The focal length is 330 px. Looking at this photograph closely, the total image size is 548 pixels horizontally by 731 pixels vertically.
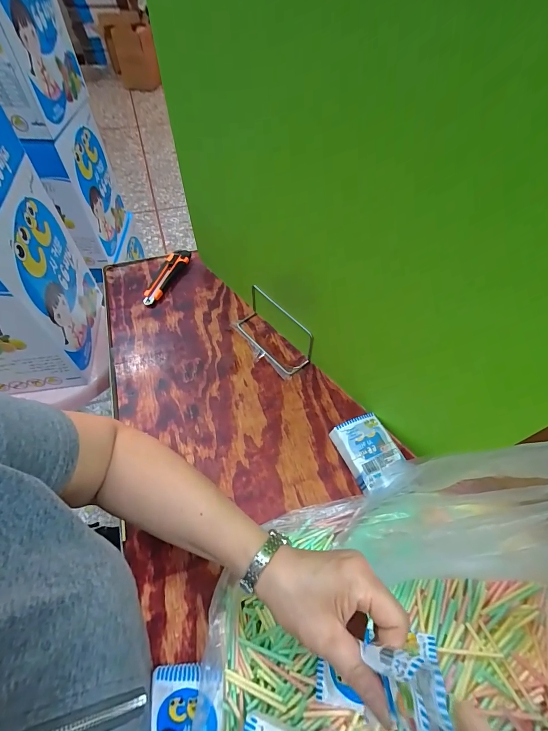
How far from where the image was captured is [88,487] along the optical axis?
12.10 inches

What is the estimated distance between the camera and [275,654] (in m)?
0.32

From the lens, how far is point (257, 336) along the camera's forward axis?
1.965 feet

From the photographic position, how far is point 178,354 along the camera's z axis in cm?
57.8

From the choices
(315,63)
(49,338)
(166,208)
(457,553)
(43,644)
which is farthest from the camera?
(166,208)

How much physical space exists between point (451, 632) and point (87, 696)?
30.4 cm

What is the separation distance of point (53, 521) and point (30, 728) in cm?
9.4

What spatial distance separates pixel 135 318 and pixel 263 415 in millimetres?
312

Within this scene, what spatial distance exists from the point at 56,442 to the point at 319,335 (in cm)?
57.6

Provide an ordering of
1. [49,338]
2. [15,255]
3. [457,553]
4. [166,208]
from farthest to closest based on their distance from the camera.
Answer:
1. [166,208]
2. [49,338]
3. [15,255]
4. [457,553]

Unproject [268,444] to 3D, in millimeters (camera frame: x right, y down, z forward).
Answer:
(-8, 117, 485)

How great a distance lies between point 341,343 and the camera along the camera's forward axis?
0.77 m

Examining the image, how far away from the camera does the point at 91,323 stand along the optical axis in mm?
831

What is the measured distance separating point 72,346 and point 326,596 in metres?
0.69

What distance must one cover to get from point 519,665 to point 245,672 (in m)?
0.25

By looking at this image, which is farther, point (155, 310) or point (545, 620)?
point (155, 310)

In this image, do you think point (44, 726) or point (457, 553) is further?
point (457, 553)

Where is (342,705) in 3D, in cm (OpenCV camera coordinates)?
(6.0, 30.0, 29.1)

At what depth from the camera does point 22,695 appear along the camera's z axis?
0.525ft

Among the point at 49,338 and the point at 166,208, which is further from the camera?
the point at 166,208

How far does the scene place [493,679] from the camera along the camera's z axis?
28.5 centimetres

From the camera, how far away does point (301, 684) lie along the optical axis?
1.010 ft

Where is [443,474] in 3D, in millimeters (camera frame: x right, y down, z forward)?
(174, 112, 338)
